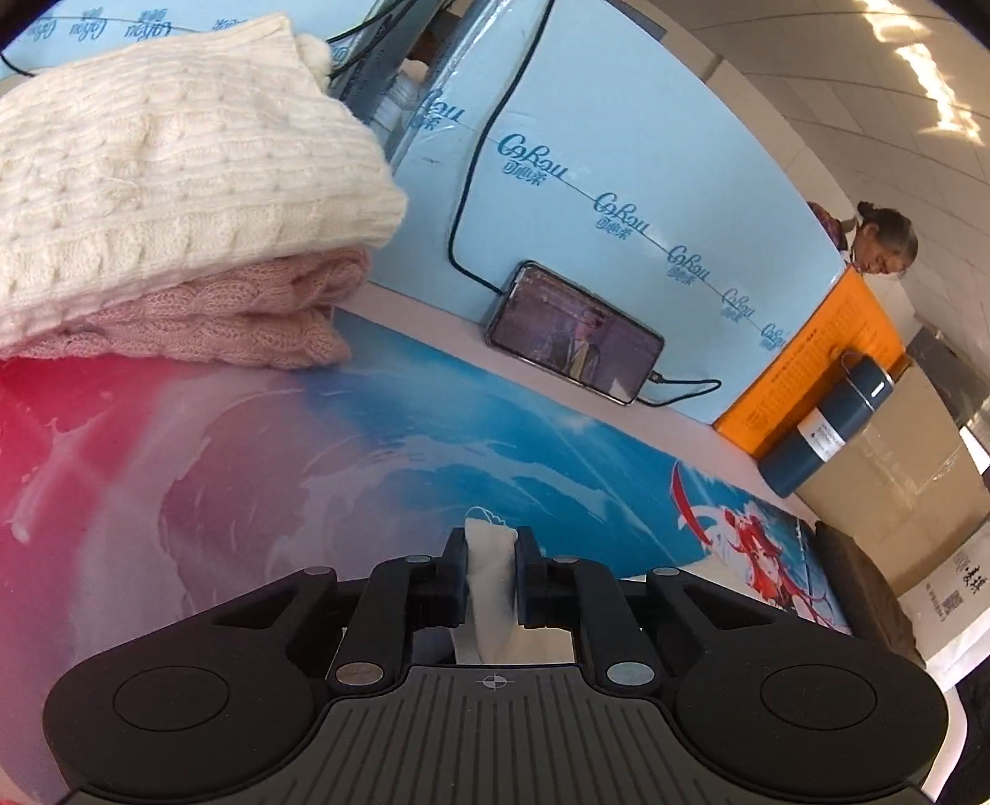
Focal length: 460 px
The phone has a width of 7 centimetres.
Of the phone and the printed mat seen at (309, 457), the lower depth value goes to the printed mat.
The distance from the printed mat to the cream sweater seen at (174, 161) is 14 centimetres.
